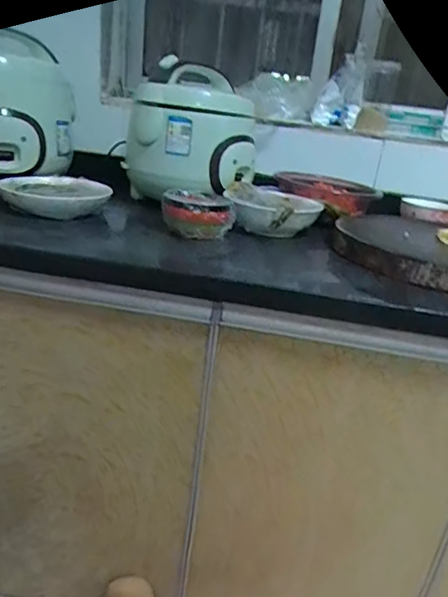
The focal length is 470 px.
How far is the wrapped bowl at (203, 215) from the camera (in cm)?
77.4
